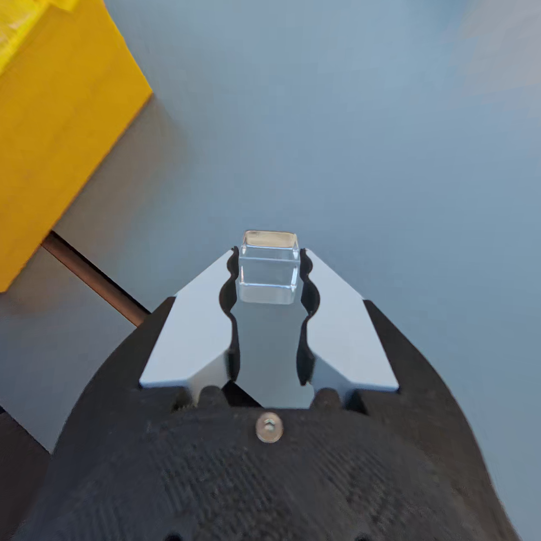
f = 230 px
[request] Verify: the spot at x=297, y=478 has smaller depth from the camera than the spot at x=78, y=231. Answer yes or no.
[reply] Yes
[request] the depth at the spot at x=363, y=266? Say it as you would aloud.
[reply] Twenty-one centimetres
[request] What's the distance from my viewpoint to the spot at x=524, y=442? Say it as you would aloud.
[reply] Nineteen centimetres
[request] Judging from the image, how far is the spot at x=78, y=231 from the spot at x=363, y=266? Say it as you would aloud.
[reply] Twenty-nine centimetres
